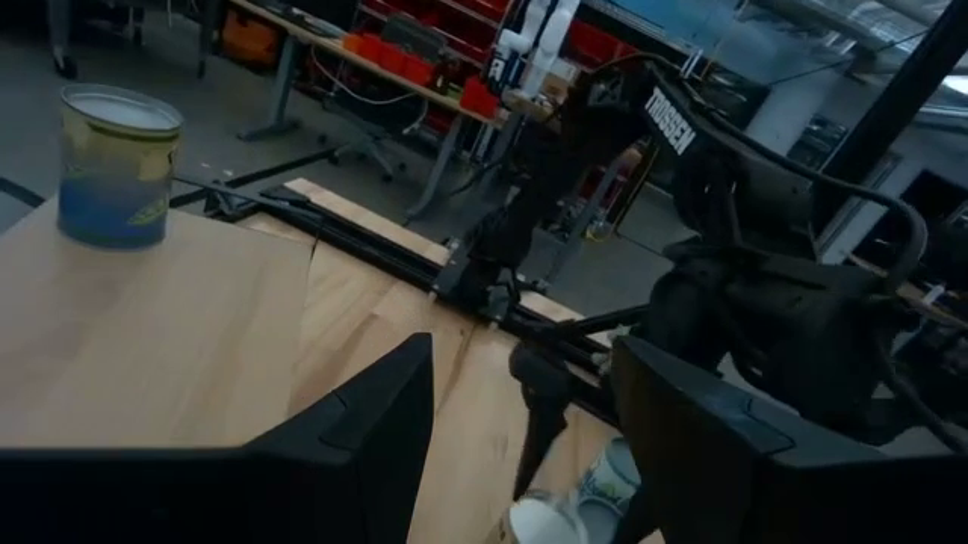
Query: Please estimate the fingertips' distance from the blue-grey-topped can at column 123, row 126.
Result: 339 millimetres
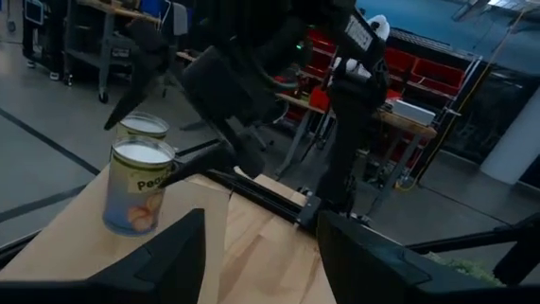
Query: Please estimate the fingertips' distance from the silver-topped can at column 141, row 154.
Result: 246 millimetres
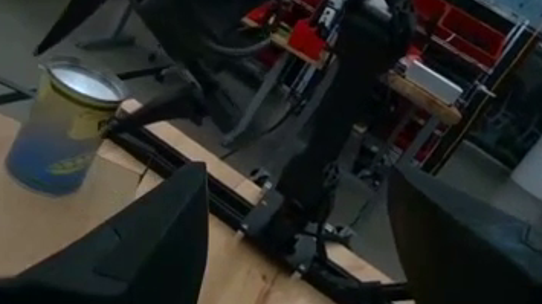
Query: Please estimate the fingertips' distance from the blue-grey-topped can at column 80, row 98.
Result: 316 millimetres
